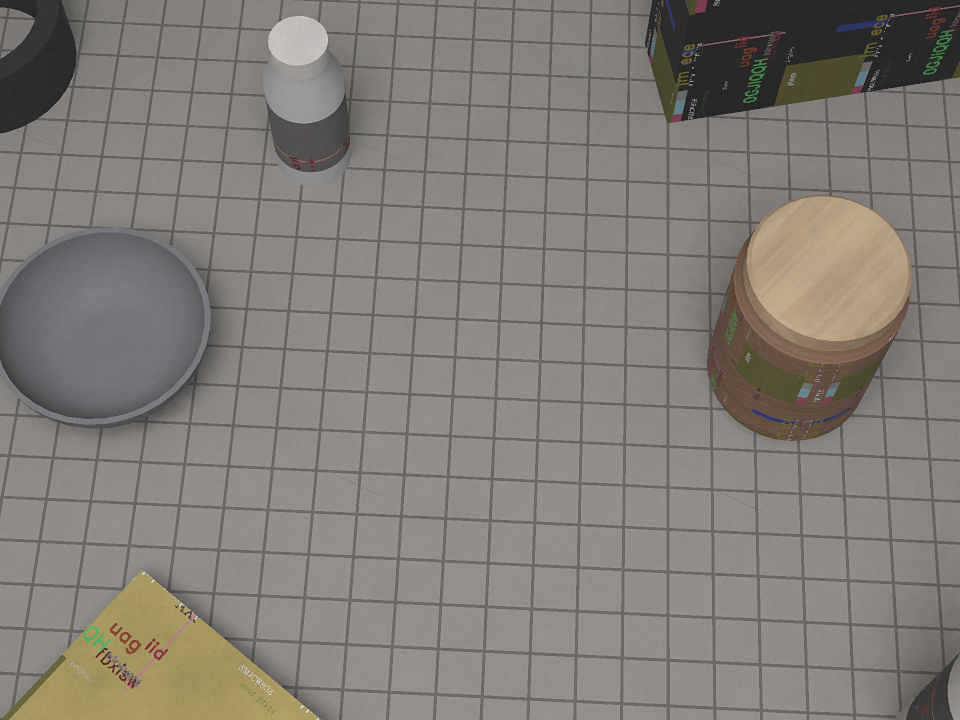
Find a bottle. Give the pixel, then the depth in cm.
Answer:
[306, 103], 87.6 cm

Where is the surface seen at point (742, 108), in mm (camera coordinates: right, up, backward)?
(148, 142, -968)

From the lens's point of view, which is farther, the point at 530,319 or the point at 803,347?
the point at 530,319

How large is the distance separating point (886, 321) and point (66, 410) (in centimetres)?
41.0

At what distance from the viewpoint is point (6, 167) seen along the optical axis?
3.116 ft

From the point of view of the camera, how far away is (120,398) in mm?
888

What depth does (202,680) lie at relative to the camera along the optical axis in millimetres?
808

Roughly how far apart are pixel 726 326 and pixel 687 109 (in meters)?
0.17

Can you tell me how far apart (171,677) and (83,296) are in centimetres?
22.0

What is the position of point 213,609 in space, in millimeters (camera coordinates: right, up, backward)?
(-132, -123, -846)

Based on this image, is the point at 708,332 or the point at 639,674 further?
the point at 708,332

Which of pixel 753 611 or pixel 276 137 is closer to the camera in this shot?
pixel 753 611

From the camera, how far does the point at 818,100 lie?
97.6 cm

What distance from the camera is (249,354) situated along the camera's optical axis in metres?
0.90

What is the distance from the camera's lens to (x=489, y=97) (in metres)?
0.97

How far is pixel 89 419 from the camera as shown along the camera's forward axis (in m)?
0.85

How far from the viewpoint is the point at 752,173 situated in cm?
95.5

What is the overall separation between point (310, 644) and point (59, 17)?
0.37 meters
